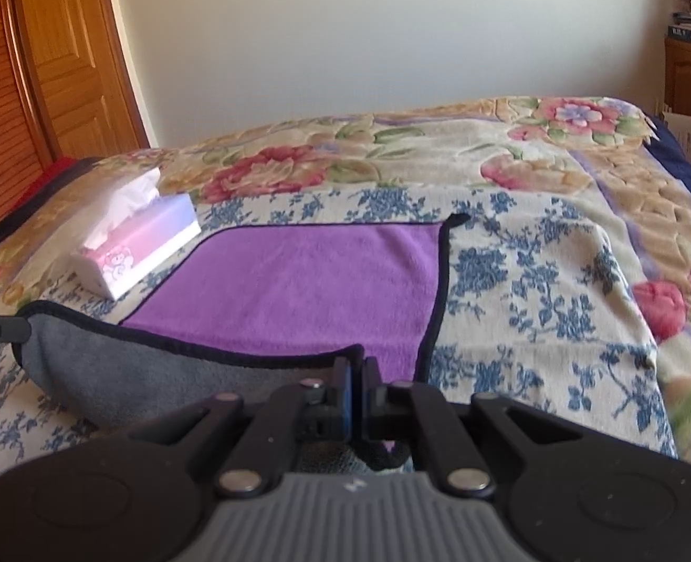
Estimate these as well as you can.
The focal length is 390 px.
1. Would you say pixel <467, 269> or pixel <164, 442> is farther from the camera?
Looks like pixel <467, 269>.
2. How far away from the viewer does pixel <41, 267> sit?
The depth is 53.9 cm.
3. Where along the depth axis is pixel <205, 252>, counting from the camera?
Close to 41.3 cm.
4. What's the distance between pixel <47, 376> and pixel <41, 267>?
Around 51.9 cm.
5. Measured from the camera, is pixel <353, 14> farther than pixel <47, 376>? Write 1 for yes and 0 for no.
1
